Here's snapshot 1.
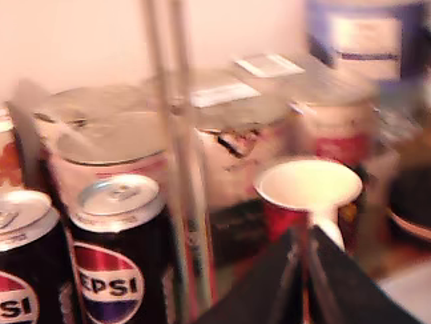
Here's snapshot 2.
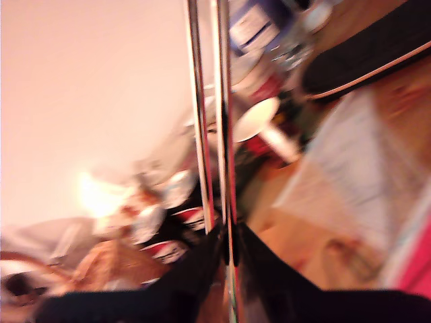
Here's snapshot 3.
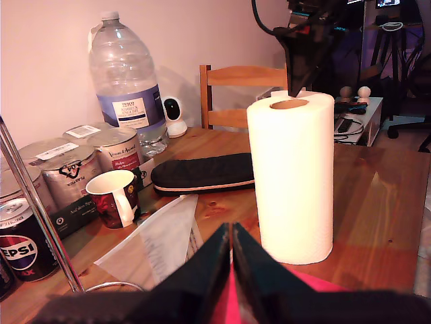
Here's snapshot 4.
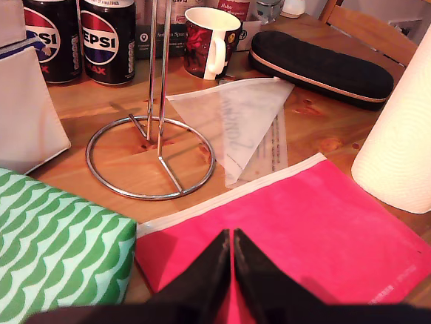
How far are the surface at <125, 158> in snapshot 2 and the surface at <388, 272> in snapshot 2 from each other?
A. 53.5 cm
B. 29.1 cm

A

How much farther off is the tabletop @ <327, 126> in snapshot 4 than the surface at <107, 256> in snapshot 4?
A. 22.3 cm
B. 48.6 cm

A

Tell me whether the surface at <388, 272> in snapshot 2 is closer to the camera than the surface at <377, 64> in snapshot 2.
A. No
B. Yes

B

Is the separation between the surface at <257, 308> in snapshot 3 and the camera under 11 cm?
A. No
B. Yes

B

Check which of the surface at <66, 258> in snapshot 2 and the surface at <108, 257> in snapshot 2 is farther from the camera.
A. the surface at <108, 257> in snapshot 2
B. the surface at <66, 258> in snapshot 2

B

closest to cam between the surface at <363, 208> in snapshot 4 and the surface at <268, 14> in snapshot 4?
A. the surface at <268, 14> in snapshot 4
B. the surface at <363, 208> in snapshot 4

B

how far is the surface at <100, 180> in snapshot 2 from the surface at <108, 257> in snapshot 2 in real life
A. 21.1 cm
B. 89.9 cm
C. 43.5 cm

A

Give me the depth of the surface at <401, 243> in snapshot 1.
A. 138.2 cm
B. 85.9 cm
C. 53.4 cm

C

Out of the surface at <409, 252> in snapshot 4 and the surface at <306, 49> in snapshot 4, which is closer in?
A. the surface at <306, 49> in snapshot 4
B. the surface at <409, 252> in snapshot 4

B

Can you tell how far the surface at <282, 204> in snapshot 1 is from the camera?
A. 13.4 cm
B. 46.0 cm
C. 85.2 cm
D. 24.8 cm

B

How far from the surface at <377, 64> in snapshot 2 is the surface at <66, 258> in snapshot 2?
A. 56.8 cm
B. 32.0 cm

A

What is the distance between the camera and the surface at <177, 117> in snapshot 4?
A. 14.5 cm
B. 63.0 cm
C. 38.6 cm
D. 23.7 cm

C

